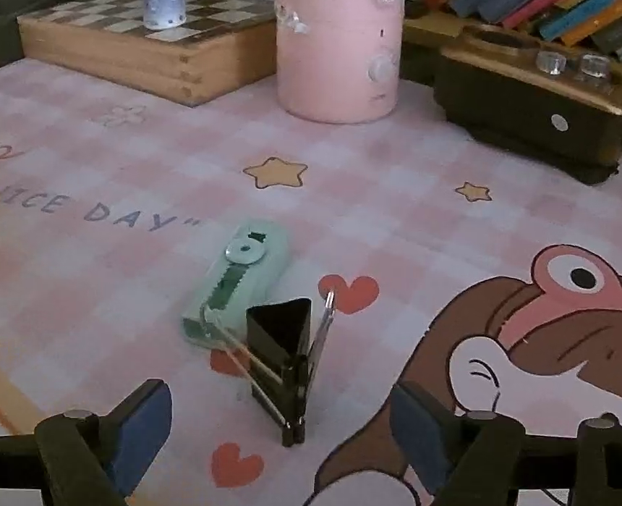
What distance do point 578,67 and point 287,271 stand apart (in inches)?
9.24

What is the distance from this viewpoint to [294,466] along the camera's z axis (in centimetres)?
16.0

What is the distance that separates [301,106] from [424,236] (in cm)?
14.0

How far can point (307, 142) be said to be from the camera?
12.80 inches

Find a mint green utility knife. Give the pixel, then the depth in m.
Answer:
[236, 284], 0.203 m

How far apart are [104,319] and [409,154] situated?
0.652 ft

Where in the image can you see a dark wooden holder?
(537, 106)

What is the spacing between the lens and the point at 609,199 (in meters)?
0.288

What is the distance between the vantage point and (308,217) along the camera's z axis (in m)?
0.264

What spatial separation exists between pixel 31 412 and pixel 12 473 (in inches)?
4.35

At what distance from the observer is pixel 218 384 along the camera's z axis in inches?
7.24

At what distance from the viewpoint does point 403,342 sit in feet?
0.664

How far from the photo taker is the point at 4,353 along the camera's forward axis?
18.8 cm

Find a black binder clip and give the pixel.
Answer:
[283,360]

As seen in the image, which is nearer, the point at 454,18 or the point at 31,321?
the point at 31,321

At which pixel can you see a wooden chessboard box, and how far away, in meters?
(153, 45), 0.356 meters

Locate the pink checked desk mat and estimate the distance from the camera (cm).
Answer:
(370,157), 31.3 cm

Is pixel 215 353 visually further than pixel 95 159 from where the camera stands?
No

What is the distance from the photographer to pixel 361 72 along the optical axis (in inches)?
12.80

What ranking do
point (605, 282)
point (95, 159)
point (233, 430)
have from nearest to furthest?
1. point (233, 430)
2. point (605, 282)
3. point (95, 159)

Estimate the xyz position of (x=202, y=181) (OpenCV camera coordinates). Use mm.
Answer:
(-59, -39, 289)

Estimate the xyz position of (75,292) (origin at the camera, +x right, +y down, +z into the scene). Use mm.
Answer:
(-101, 17, 217)
